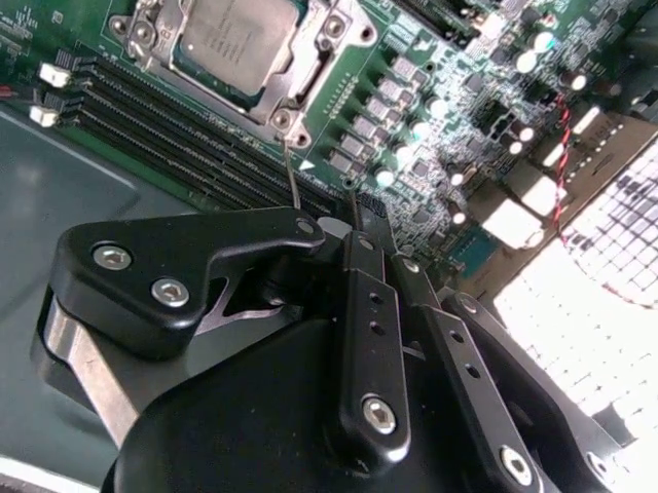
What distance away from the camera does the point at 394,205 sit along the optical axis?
21.6 centimetres

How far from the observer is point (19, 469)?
9.1cm

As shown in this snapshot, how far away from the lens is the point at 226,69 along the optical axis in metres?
0.18

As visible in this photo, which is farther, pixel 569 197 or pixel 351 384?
pixel 569 197

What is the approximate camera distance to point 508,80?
18.5cm

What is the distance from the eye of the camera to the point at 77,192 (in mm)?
182

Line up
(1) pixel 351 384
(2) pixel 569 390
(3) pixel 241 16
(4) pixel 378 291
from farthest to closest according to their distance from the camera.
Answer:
(3) pixel 241 16 > (2) pixel 569 390 > (4) pixel 378 291 > (1) pixel 351 384

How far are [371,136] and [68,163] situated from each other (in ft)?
0.48

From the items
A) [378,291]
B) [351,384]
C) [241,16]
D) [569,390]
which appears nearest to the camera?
[351,384]

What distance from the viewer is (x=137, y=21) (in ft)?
0.57

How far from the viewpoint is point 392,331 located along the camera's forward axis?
85 millimetres

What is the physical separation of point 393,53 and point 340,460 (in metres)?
0.17

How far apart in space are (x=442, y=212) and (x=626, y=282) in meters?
0.09

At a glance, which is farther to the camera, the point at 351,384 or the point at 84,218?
the point at 84,218

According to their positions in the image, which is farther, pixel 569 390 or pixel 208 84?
pixel 208 84

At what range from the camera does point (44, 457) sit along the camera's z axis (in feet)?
0.32

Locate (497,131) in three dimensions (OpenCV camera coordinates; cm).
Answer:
(7.7, -5.1, 18.5)

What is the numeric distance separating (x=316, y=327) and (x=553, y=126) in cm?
17.0

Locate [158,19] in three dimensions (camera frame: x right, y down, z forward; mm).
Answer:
(-72, -96, 171)

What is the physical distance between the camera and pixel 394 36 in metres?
0.18

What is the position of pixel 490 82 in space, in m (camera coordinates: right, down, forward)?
(0.075, -0.074, 0.185)

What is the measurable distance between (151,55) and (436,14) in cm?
12.6

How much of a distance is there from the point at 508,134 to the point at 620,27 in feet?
0.20
